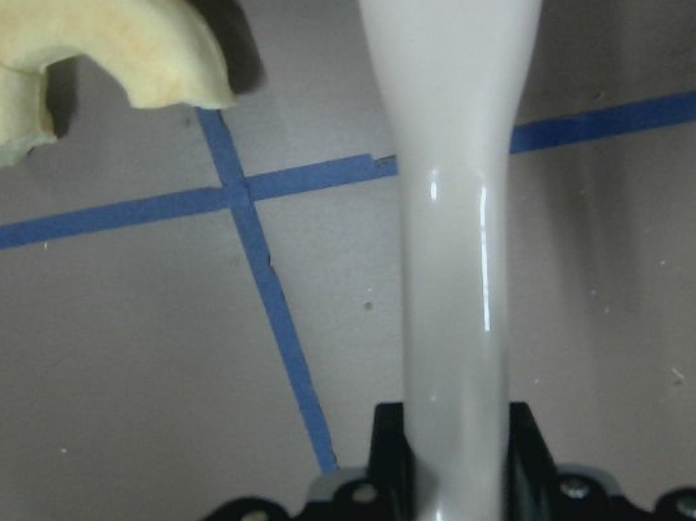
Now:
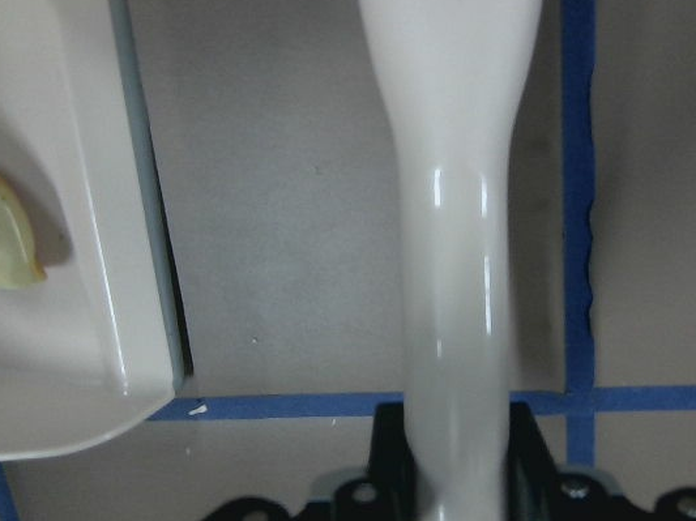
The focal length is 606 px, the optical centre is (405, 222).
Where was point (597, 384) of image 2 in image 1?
[249, 174]
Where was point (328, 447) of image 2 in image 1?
[52, 271]
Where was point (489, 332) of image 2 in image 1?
moved
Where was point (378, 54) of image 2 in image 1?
moved
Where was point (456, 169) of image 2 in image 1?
moved
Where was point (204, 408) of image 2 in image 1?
out of view
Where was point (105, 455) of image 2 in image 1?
out of view
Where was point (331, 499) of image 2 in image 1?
on the gripper
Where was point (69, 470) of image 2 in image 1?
out of view
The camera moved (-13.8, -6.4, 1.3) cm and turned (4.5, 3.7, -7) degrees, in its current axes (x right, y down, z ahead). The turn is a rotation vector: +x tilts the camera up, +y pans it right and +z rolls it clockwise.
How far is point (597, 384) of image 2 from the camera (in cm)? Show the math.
In image 1: (249, 174)
Lens distortion: small
Corrected for the turn = (249, 174) rotated by (-4.5, -3.7, 7) degrees = (212, 200)
Shift in x = 212 - 597 = -385 px
Pixels from centre = 212 - 405 = -193 px
Depth = (focal length × move right - pixels from centre × move ahead) / shift = (606 × (-13.8) - (-193) × 1.3) / (-385) = (-8362.8 - (-250.9)) / (-385) = -8111.9 / (-385) = 21.1 cm
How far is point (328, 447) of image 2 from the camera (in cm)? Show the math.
In image 1: (52, 271)
Lens distortion: small
Corrected for the turn = (52, 271) rotated by (-4.5, -3.7, 7) degrees = (-12, 274)
Shift in x = -12 - 328 = -340 px
Pixels from centre = -12 - 405 = -417 px
Depth = (focal length × move right - pixels from centre × move ahead) / shift = (606 × (-13.8) - (-417) × 1.3) / (-340) = (-8362.8 - (-542.1)) / (-340) = -7820.7 / (-340) = 23.0 cm
